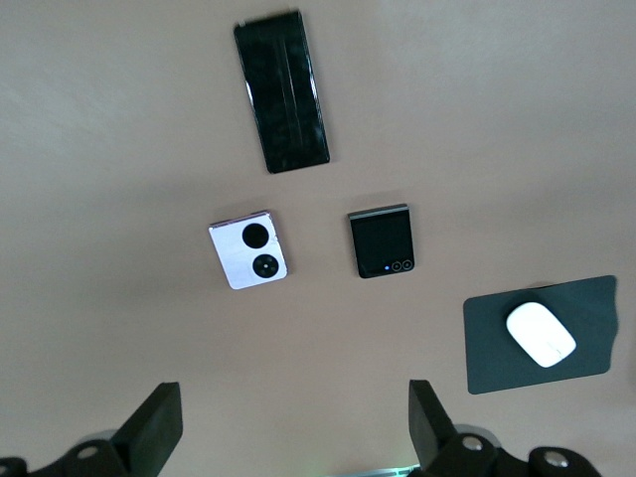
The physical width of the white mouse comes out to 5.9 cm.
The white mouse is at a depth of 50.6 cm.
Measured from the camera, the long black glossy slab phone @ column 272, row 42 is 39.3 cm away.
